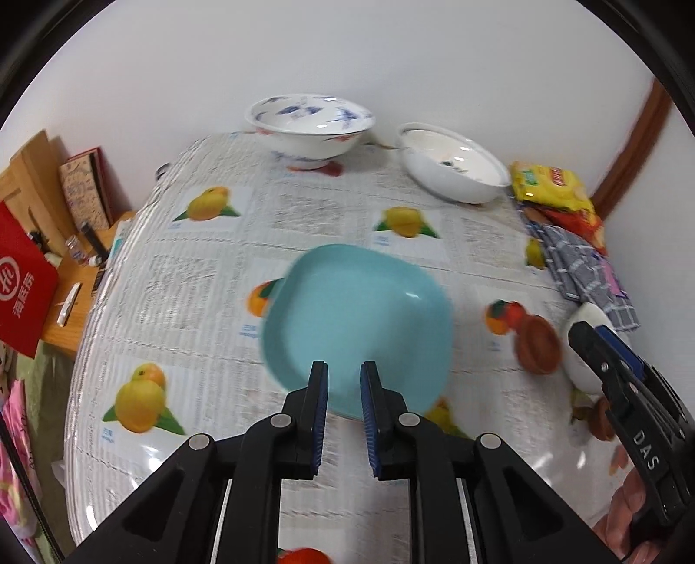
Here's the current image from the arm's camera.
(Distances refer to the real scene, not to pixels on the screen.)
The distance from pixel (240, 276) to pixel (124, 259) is 16.0 centimeters.
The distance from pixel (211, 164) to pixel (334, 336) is 33.1 centimeters.
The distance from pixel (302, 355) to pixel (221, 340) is 7.4 centimeters.
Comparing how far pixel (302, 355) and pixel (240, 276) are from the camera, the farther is pixel (240, 276).
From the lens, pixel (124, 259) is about 23.3 centimeters away.
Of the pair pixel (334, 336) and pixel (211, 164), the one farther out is pixel (211, 164).
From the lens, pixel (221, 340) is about 21.2 centimeters away.
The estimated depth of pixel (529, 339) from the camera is 24.8 centimeters.
